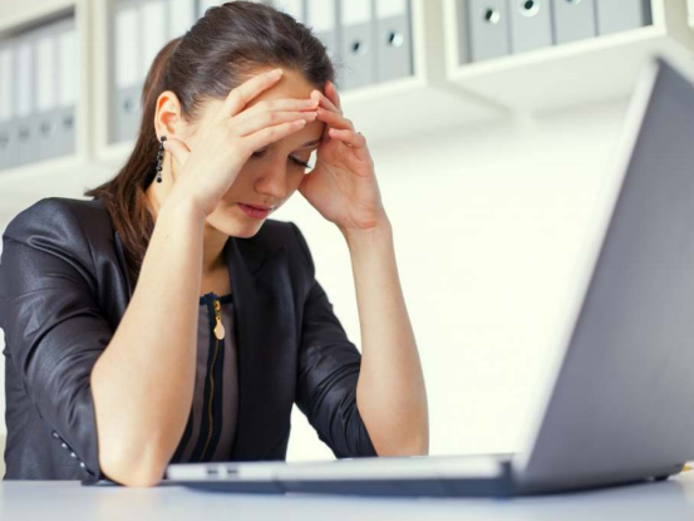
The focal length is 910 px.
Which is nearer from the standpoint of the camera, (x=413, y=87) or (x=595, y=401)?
(x=595, y=401)

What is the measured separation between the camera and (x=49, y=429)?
1.19 meters

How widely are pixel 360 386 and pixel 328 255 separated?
1131 mm

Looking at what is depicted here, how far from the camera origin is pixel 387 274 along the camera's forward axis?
48.9 inches

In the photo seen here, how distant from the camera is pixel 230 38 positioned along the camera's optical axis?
4.13 feet

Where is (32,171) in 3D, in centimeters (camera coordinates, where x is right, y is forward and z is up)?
(-84, 242, 24)

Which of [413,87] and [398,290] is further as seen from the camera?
[413,87]

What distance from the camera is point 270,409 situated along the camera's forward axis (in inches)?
52.3

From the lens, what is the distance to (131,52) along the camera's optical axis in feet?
7.57

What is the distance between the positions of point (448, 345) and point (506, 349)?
0.49ft

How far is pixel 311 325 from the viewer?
1.44 meters

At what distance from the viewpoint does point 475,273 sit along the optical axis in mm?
2112

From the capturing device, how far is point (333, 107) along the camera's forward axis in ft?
4.06

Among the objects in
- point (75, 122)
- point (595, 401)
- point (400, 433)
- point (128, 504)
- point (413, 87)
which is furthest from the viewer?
point (75, 122)

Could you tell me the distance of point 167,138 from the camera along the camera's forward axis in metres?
1.27

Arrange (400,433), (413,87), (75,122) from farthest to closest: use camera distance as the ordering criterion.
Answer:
1. (75,122)
2. (413,87)
3. (400,433)

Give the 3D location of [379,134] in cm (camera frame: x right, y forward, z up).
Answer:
(8, 222, 31)

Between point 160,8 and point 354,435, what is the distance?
54.8 inches

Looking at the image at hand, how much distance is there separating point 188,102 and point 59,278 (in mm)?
320

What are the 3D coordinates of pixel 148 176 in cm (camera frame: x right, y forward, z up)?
(-30, 137, 13)

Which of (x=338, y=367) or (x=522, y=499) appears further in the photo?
(x=338, y=367)

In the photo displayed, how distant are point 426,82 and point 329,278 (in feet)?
2.26

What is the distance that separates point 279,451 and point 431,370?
2.75 ft
